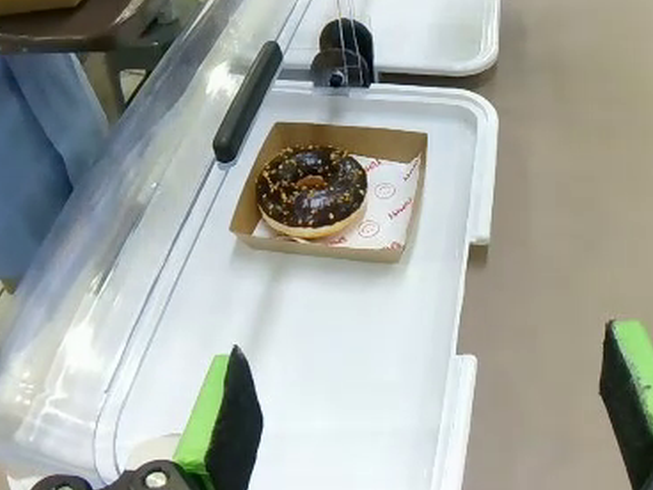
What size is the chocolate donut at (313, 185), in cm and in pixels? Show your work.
Physical size ~ 9.5 cm
Edge pixels: (256, 192), (366, 192)
Size in pixels = 366 - 256 = 110 px
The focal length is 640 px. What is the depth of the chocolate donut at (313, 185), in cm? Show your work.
Distance = focal length * physical size / size in pixels = 640 * 9.5 / 110 = 55.3 cm
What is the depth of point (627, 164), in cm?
61.1
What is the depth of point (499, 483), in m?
0.39
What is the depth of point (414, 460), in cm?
38.7
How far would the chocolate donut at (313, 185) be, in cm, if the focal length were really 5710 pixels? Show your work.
Distance = focal length * physical size / size in pixels = 5710 * 9.5 / 110 = 493.1 cm
